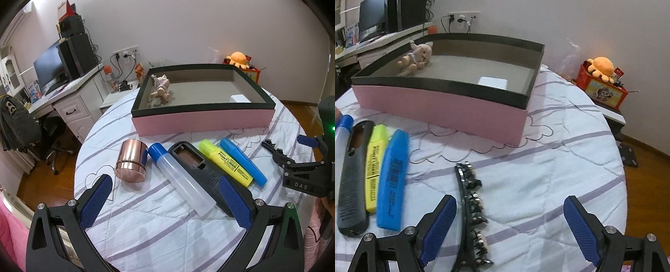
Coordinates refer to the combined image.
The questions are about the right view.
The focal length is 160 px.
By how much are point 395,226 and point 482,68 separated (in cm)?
28.1

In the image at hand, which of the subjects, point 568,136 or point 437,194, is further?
point 568,136

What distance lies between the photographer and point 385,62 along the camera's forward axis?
223mm

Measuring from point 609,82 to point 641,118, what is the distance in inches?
26.11

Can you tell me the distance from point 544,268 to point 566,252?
0.071 ft

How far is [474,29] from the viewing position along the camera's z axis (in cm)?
97.0

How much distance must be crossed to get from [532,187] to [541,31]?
108.7 centimetres

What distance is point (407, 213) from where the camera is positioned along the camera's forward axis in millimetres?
103

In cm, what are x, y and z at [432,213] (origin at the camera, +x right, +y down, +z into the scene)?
(-4.2, 4.5, 8.2)

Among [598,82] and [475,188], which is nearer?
[475,188]

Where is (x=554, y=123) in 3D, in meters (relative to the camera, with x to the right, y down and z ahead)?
(0.064, -0.017, 0.195)

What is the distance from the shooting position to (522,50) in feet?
0.987

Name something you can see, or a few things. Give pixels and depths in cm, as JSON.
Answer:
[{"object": "pink box", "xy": [449, 112], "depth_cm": 15.8}, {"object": "quilt-covered worktop", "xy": [551, 185], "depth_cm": 13.3}, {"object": "black beaded hair clip", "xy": [471, 220], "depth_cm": 10.0}]

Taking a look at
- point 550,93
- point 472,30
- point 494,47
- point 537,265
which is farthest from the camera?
point 472,30

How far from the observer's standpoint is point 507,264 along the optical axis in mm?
85

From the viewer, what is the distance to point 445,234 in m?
0.084

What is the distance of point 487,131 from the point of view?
0.162m

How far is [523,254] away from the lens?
9.1 cm
